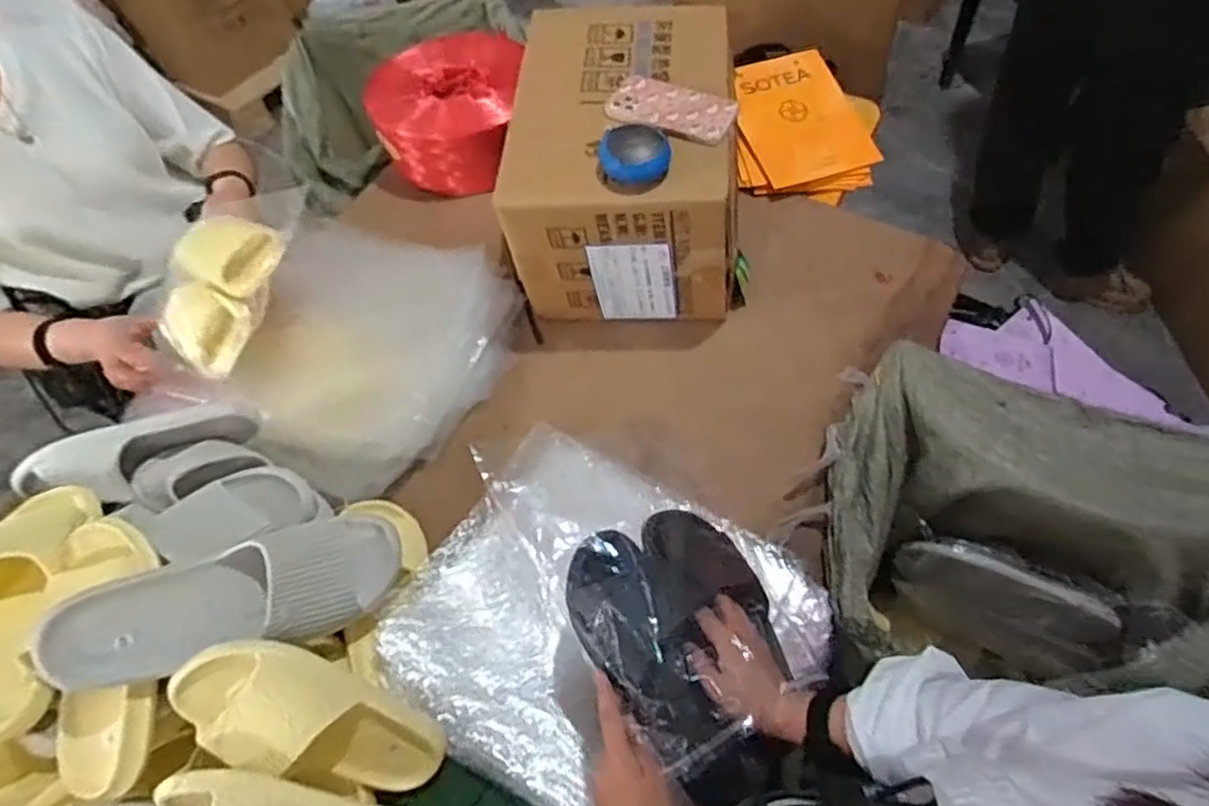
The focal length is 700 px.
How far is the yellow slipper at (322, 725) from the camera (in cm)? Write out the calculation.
Edge pixels: (166, 688), (445, 747)
Real size across the line of sight ≈ 27.1 cm
Size in pixels = √((445 − 166)² + (747 − 688)²) = 285 px
Distance = focal length × real size / size in pixels = 700 × 27.1 / 285 = 66.6 cm
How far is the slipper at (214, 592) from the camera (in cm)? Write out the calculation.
Edge pixels: (30, 654), (400, 556)
Real size across the line of sight ≈ 36.9 cm
Size in pixels = √((400 − 30)² + (654 − 556)²) = 383 px
Distance = focal length × real size / size in pixels = 700 × 36.9 / 383 = 67.4 cm
